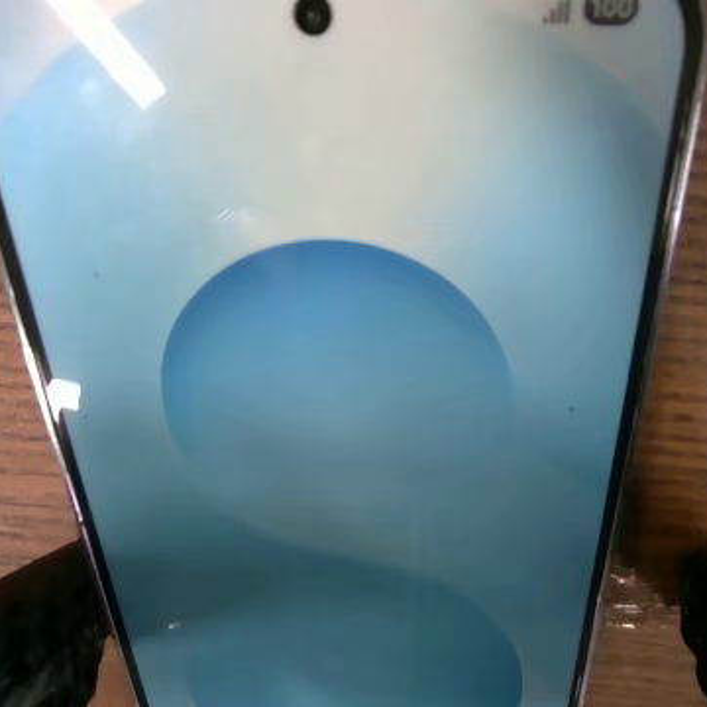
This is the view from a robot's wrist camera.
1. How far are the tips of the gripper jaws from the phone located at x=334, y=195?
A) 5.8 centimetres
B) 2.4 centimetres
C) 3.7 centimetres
A)
